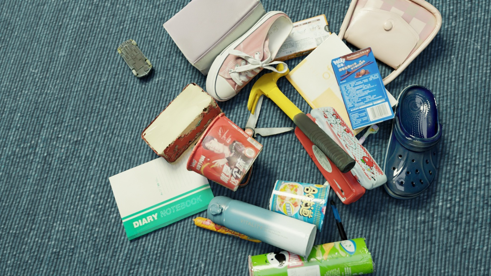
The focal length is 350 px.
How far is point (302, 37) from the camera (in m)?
0.81
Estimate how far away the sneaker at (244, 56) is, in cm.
74.8
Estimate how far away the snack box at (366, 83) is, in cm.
73.7
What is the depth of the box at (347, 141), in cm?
72.9
